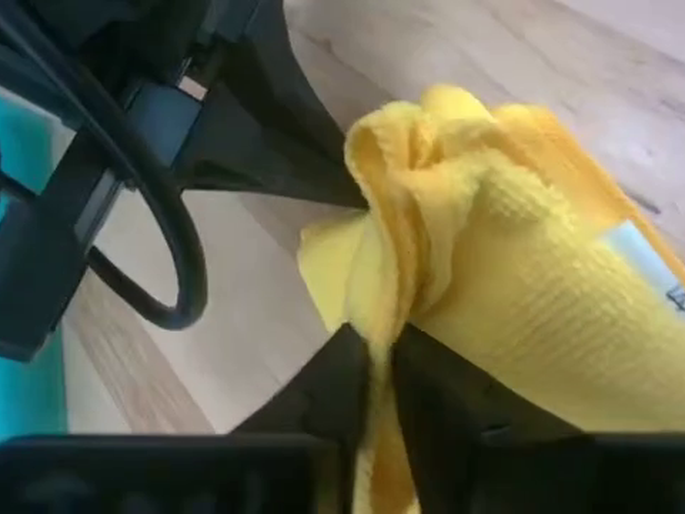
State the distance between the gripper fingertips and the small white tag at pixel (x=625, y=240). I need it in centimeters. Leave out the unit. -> 6.7
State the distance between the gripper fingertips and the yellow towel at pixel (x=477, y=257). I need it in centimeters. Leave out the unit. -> 3.3
